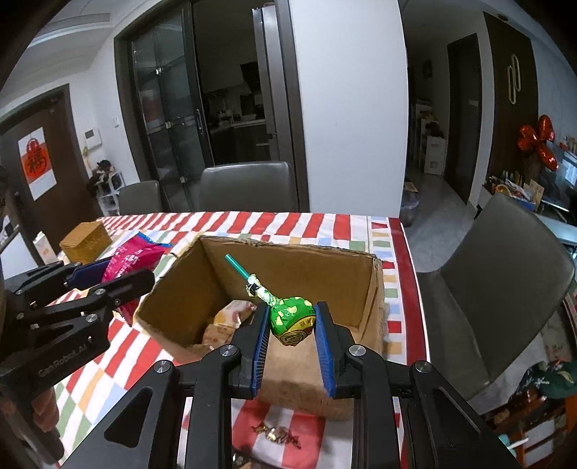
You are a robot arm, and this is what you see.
1. Which one is less deep in the scene, the point at column 254, row 201 or the point at column 226, row 264?
The point at column 226, row 264 is the nearer one.
2. At what distance from the camera does the point at column 355, row 306 appear?
Looks like 0.276 m.
3. In this picture, how far from the camera is the point at column 117, row 198?
1.648 m.
4. What is the depth value of the point at column 245, row 223?
Around 0.598 m.
